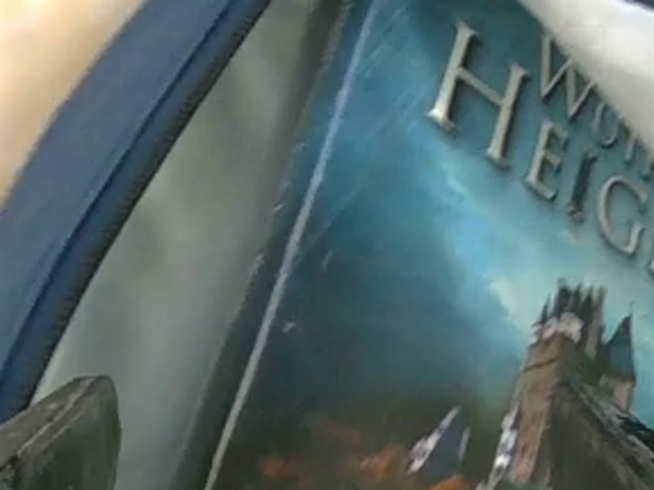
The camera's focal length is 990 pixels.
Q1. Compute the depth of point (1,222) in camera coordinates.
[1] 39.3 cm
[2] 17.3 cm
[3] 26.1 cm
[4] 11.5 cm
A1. [2] 17.3 cm

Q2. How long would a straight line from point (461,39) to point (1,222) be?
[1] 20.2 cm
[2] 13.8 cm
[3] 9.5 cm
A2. [3] 9.5 cm

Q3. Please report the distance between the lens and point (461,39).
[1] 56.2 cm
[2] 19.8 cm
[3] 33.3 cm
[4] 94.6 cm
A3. [2] 19.8 cm

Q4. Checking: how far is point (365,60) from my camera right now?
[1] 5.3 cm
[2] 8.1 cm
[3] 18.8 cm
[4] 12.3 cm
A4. [3] 18.8 cm

